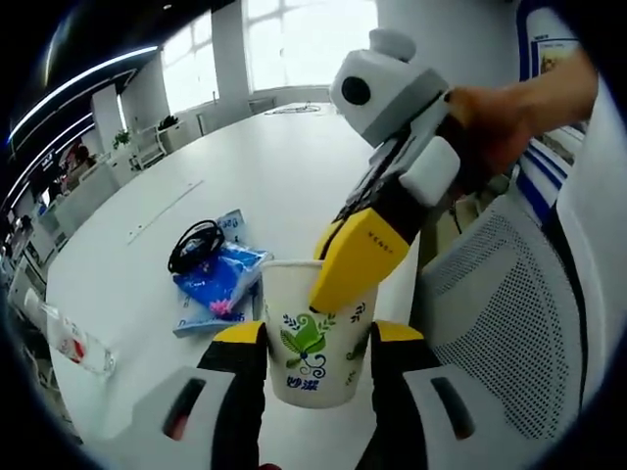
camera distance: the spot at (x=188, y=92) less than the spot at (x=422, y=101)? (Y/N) N.
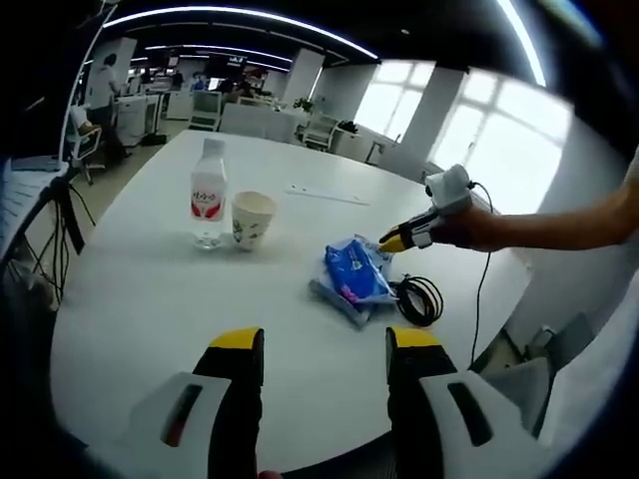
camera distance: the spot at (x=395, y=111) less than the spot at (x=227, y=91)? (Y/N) N.
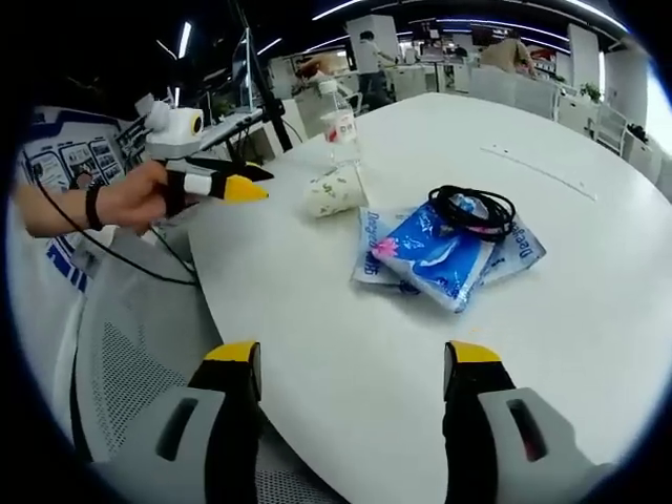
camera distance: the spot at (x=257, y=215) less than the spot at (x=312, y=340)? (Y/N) N.
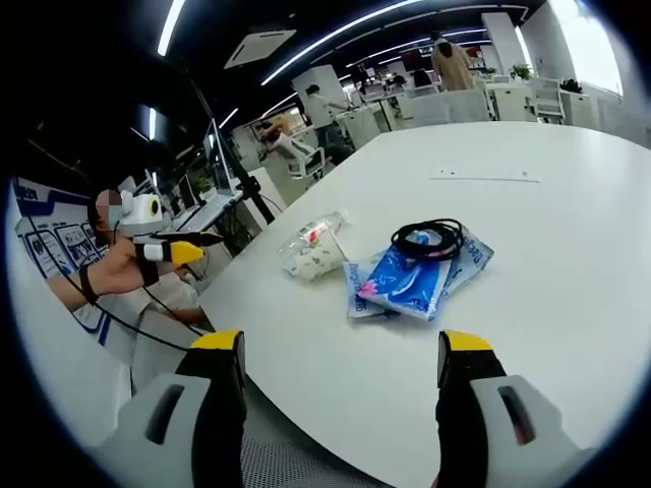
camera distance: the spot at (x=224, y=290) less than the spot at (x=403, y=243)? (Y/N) N.
